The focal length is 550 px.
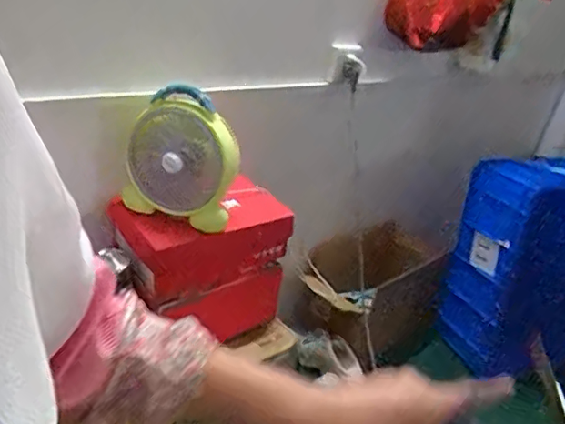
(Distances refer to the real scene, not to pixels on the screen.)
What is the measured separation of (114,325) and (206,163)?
66.3cm

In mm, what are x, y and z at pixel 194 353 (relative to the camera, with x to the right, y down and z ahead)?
(-62, 100, 391)

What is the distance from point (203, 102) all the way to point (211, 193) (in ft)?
0.552

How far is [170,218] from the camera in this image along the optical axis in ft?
3.516

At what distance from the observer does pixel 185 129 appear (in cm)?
101.0

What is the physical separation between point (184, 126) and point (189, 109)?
3.2 cm

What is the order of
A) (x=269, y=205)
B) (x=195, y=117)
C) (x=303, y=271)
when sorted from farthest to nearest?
(x=303, y=271)
(x=269, y=205)
(x=195, y=117)

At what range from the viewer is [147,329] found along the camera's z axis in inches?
15.52

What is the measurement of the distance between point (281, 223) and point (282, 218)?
0.041 ft

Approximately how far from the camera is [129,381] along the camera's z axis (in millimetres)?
376

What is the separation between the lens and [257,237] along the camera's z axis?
1.156m

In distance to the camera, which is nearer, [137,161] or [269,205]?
[137,161]

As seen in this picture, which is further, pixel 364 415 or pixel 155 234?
pixel 155 234

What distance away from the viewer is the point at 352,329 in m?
1.458

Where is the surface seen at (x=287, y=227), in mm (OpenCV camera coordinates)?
(10, 32, 1162)

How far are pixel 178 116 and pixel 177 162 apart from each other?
84mm

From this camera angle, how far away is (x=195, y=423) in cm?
110.1

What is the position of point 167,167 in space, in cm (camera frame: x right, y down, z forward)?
(-21.5, -8.3, 103.5)

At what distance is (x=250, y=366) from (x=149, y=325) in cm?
7.9

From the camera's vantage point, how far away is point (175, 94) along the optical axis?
1.004 metres

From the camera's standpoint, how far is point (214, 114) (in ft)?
3.306

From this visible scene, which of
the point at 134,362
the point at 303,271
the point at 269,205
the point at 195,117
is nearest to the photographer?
the point at 134,362

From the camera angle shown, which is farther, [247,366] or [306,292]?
[306,292]
